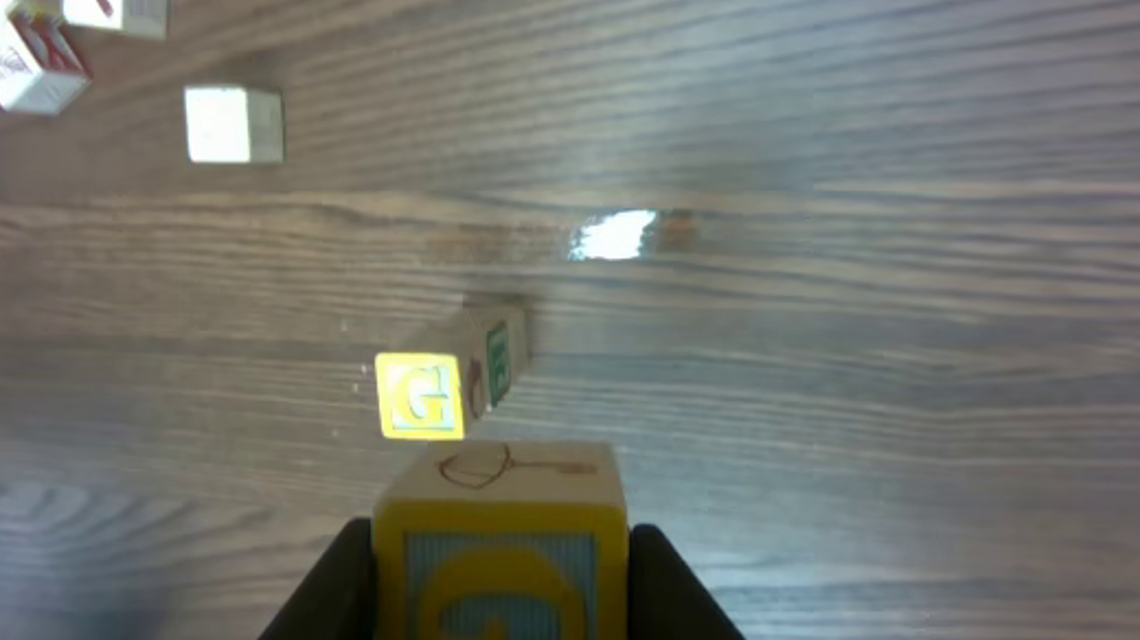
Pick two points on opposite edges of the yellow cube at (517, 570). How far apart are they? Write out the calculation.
Physical size ≈ 2.9 cm
Edge pixels: (378, 570), (625, 570)
Apparent size = 625 - 378 = 247 px
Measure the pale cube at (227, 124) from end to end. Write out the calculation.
Physical size ≈ 4.0 cm
Edge pixels: (187, 124), (283, 124)
Apparent size = 283 - 187 = 96 px
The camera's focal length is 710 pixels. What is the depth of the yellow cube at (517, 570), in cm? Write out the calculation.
Depth = focal length · physical size / apparent size = 710 · 2.9 / 247 = 8.3 cm
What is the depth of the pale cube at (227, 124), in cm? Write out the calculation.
Depth = focal length · physical size / apparent size = 710 · 4.0 / 96 = 29.6 cm
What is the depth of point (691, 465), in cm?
31.4
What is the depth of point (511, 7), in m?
0.297
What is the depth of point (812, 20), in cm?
27.1
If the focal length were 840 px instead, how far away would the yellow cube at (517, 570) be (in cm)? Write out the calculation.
Depth = focal length · physical size / apparent size = 840 · 2.9 / 247 = 9.9 cm
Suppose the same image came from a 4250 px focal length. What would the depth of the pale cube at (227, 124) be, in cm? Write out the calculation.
Depth = focal length · physical size / apparent size = 4250 · 4.0 / 96 = 177.1 cm
